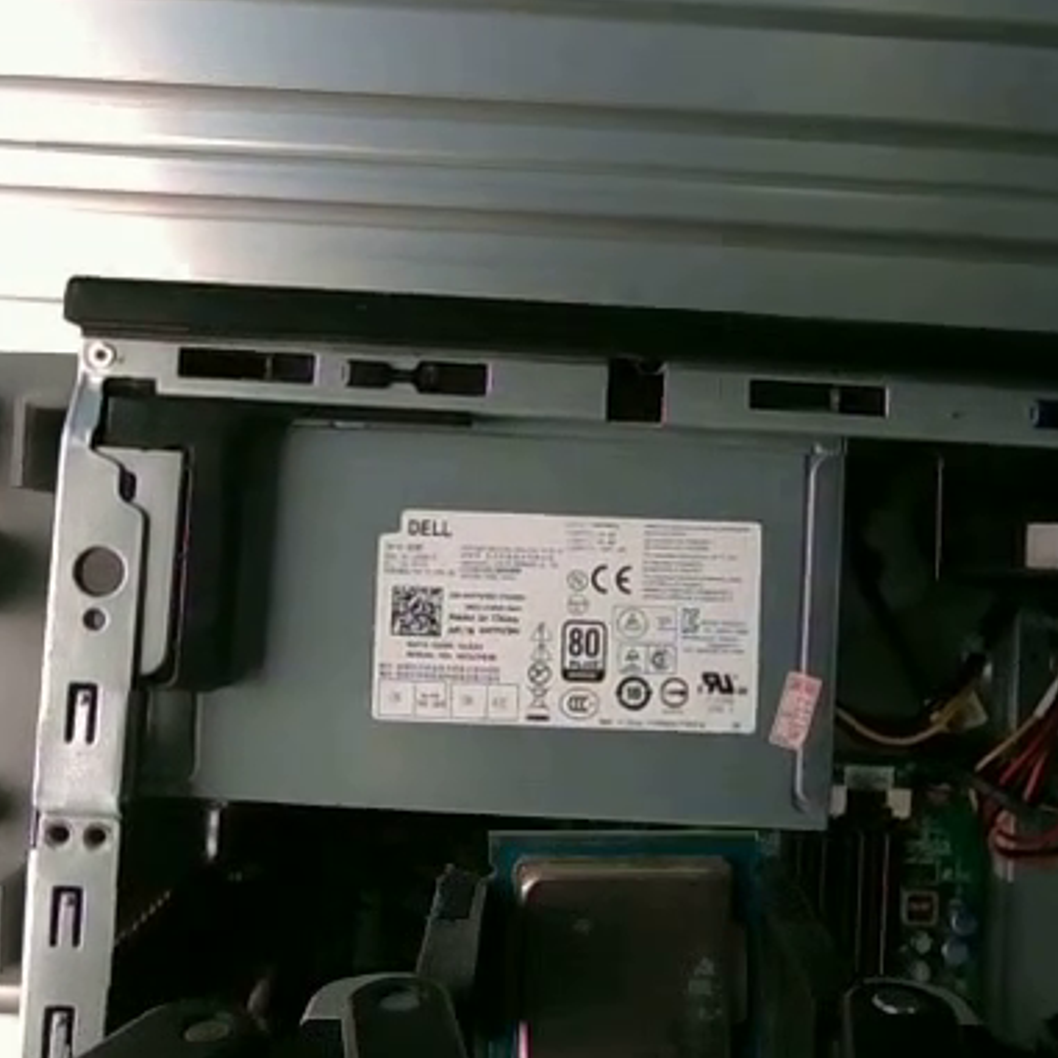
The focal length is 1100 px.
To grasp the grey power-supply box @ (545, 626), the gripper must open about 77mm.
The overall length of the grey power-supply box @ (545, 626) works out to 114mm.
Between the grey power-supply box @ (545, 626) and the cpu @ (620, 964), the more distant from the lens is the grey power-supply box.
